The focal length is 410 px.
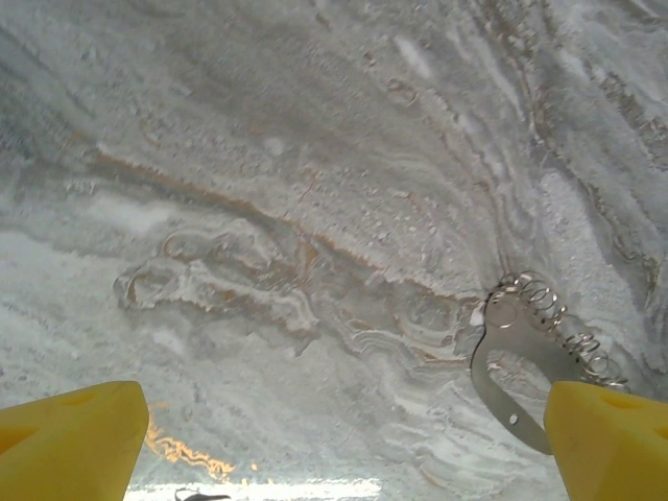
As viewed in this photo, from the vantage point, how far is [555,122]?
0.318 m

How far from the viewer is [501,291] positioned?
29.1 cm

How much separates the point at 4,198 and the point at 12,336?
0.197 feet

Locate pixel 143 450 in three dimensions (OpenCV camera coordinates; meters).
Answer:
(-0.095, 0.097, 0.197)

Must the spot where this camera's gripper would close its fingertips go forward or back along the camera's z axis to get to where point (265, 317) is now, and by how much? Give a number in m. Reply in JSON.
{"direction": "forward", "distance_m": 0.129}

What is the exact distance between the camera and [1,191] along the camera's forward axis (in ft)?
0.578

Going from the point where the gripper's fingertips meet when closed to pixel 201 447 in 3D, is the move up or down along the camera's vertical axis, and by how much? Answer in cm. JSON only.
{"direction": "down", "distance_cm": 6.5}

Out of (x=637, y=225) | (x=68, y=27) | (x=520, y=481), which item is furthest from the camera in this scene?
(x=637, y=225)

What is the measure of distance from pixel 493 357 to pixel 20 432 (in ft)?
0.902

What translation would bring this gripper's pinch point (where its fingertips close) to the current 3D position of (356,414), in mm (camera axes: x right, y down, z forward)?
(9, 63, 151)

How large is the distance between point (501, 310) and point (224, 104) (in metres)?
0.226

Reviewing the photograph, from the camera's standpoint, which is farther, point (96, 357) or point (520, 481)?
point (520, 481)

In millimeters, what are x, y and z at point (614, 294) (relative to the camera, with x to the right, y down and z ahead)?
(233, 37, 343)

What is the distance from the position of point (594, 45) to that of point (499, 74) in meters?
0.116

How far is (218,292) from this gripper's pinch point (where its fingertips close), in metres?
0.136

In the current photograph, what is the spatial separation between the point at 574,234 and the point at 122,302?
0.321 meters

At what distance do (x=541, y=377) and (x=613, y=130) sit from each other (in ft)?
0.716

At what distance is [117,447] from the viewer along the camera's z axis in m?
0.084

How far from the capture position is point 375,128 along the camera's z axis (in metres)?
0.252

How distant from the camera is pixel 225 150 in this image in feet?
0.706

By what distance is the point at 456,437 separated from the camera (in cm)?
27.3

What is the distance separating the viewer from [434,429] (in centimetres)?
26.6

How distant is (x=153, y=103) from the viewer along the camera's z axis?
20.1 centimetres

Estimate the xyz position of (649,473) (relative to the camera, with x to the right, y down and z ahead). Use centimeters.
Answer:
(4.9, 3.5, 6.4)

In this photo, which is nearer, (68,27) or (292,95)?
(68,27)

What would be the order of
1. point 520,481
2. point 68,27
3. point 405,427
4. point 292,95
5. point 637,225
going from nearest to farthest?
point 68,27
point 292,95
point 405,427
point 520,481
point 637,225
